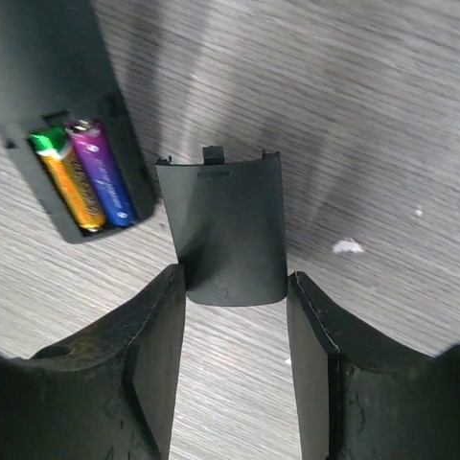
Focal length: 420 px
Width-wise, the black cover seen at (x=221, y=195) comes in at 3.8 cm.
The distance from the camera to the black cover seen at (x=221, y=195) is 13.1 cm.
